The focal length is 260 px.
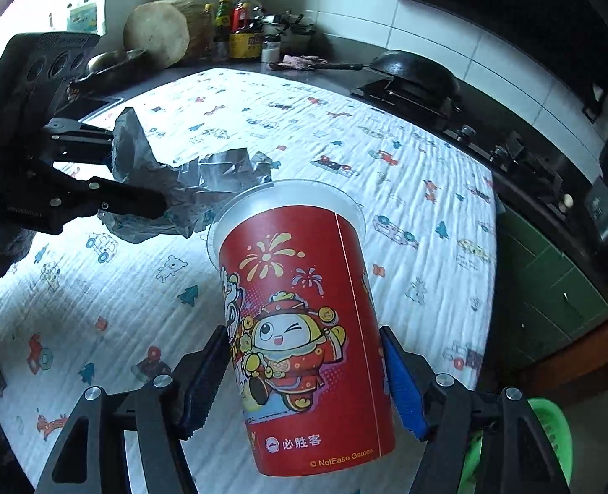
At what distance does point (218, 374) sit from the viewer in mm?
89

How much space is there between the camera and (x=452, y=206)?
300mm

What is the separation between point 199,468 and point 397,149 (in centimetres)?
44.4

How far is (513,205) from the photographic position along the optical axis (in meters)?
0.45

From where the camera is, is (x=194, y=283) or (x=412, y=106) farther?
(x=412, y=106)

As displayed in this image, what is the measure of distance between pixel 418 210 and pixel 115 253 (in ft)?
1.05

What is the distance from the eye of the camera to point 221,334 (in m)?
0.10

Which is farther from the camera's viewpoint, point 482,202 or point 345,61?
point 345,61

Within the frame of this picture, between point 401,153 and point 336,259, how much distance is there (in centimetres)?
33.3

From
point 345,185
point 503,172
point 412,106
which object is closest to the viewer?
point 345,185

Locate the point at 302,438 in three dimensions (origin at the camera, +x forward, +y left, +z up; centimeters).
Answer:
(6.2, 0.0, -5.7)

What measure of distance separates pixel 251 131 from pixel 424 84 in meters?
0.56

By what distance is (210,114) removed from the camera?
37.4 cm

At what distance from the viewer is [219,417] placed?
0.427 ft

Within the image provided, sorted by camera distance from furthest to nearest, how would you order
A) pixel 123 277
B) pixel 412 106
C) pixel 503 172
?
pixel 412 106
pixel 503 172
pixel 123 277

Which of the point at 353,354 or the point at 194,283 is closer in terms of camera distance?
the point at 353,354

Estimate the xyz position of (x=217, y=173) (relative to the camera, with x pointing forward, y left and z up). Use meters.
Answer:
(0.150, 0.053, 0.046)

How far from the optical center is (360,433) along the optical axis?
64 mm

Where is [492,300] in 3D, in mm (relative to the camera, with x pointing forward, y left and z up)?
(215, -199, -53)

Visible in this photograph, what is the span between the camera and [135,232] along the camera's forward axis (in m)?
0.15

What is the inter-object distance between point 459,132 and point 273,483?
74.9cm

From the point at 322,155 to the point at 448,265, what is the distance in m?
0.20

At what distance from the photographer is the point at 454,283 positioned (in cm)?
22.1
